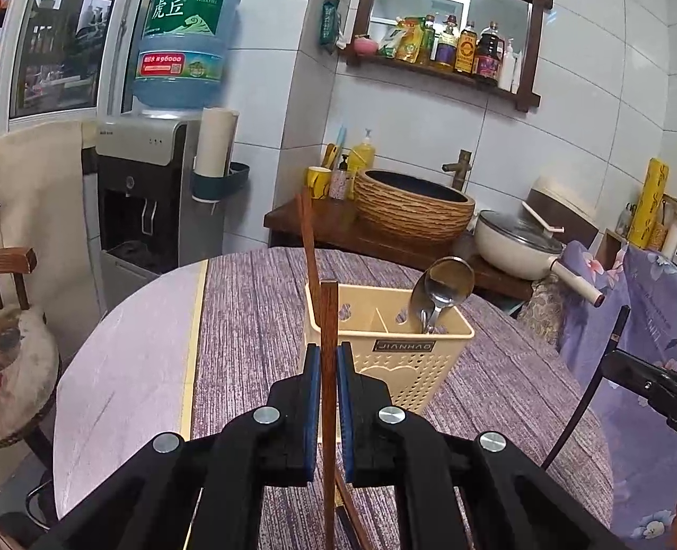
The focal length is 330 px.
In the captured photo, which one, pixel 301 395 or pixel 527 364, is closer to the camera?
pixel 301 395

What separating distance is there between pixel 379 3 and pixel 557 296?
120.2cm

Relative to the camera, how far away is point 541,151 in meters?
1.01

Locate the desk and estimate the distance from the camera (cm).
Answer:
[243, 317], 46.0 cm

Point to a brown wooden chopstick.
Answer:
(328, 333)

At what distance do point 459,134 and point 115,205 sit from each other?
1.19m

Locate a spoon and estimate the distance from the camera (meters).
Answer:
[444,285], 0.286 meters

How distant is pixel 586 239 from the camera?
871mm

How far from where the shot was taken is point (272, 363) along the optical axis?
1.281 ft

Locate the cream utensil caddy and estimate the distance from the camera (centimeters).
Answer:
(408, 365), 26.1 centimeters

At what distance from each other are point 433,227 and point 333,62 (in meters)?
0.72

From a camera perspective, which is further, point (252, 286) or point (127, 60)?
point (127, 60)

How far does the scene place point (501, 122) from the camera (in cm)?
101.2

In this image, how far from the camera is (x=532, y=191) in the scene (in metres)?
0.99

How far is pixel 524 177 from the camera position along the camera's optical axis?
3.514ft

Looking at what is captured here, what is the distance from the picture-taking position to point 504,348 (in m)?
0.51

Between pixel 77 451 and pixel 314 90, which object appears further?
pixel 314 90

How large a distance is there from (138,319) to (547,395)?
62.8cm

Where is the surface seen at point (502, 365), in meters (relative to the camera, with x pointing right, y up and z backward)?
(0.270, -0.149, -0.472)

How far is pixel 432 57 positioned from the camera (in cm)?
91.8

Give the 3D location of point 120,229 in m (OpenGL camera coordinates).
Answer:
(-0.643, 0.134, -0.799)
